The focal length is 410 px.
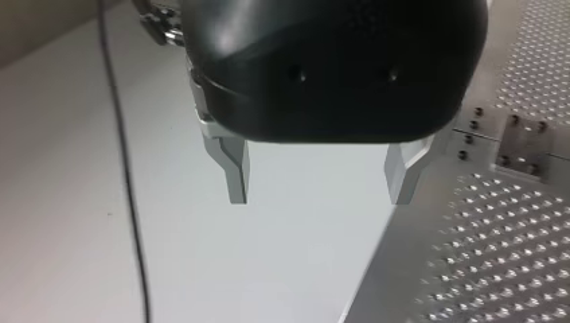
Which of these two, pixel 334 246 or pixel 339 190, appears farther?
pixel 339 190

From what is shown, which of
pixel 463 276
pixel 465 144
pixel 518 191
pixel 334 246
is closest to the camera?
pixel 463 276

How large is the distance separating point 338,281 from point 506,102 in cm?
34.5

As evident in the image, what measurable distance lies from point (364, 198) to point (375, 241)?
6.6 centimetres

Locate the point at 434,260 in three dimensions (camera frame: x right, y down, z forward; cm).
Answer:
(13.2, 7.8, 37.2)

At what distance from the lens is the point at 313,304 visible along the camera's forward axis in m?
0.35

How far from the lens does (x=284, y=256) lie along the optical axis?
390 mm

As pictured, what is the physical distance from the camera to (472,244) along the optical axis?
0.38 meters

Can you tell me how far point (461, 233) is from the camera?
391 mm

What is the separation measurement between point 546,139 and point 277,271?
350 millimetres

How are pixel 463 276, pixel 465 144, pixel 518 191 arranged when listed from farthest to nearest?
pixel 465 144 → pixel 518 191 → pixel 463 276

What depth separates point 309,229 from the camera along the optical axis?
1.362ft

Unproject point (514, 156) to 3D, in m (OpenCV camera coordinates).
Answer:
(0.249, -0.019, 0.455)

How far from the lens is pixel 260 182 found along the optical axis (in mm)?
471

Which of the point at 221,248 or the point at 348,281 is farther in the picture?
the point at 221,248

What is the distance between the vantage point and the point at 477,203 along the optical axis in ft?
1.36

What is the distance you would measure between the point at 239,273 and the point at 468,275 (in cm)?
20.3

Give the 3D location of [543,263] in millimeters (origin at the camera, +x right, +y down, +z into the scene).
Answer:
(227, 79, 366)

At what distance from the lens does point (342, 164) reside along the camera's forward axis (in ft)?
1.62

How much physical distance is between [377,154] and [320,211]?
0.12m

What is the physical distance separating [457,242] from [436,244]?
20 mm

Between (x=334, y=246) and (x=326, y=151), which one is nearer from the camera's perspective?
(x=334, y=246)

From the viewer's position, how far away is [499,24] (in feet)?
2.25
